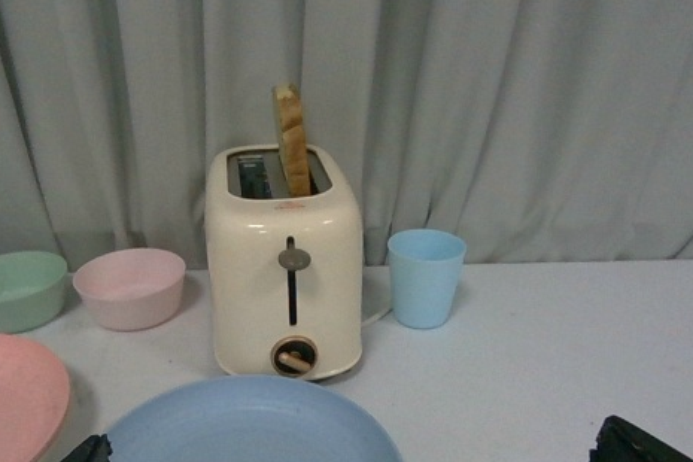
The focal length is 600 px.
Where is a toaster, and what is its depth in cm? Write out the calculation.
Location: (283, 254)
Endpoints: (208, 265), (362, 258)
Apparent span = √((362 − 208)² + (265 − 258)²) = 154 px
Real span ≈ 12.6 cm
Distance from the camera = focal length × real span ÷ apparent span = 600 × 12.6 ÷ 154 = 49.1 cm
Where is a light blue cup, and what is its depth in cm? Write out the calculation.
Location: (425, 257)
Endpoints: (426, 230), (426, 328)
Apparent span = 328 − 230 = 98 px
Real span ≈ 10.5 cm
Distance from the camera = focal length × real span ÷ apparent span = 600 × 10.5 ÷ 98 = 64.3 cm
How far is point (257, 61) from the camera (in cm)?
59.1
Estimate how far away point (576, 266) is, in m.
0.730
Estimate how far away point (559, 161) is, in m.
0.650
